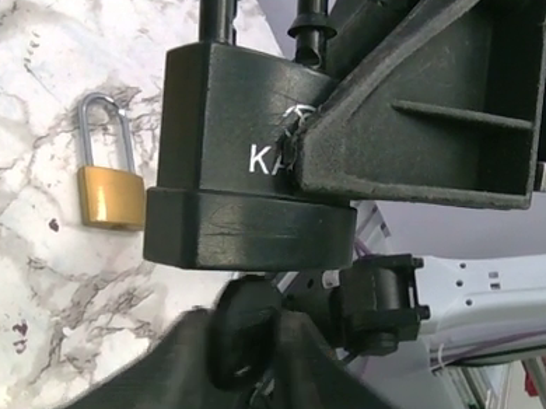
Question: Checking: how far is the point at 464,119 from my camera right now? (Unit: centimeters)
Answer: 15.2

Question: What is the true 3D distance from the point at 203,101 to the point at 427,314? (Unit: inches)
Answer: 15.7

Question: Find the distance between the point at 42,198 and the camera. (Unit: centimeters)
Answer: 39.0

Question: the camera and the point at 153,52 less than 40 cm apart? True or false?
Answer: False

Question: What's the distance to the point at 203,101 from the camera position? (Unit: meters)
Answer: 0.114

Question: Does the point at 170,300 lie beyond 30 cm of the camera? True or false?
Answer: True

